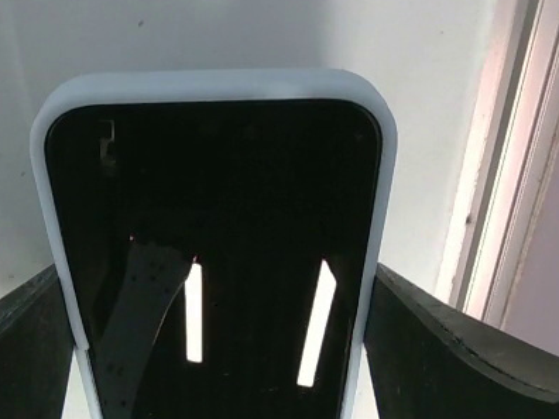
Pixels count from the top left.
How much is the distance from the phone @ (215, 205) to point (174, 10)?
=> I'd say 0.052 m.
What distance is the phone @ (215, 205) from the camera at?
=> About 0.116 m from the camera.
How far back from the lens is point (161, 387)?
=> 0.139 m or so.
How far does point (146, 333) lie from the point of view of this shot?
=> 0.131 m.
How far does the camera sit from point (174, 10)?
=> Somewhere near 0.133 m.
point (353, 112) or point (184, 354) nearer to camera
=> The closer one is point (353, 112).
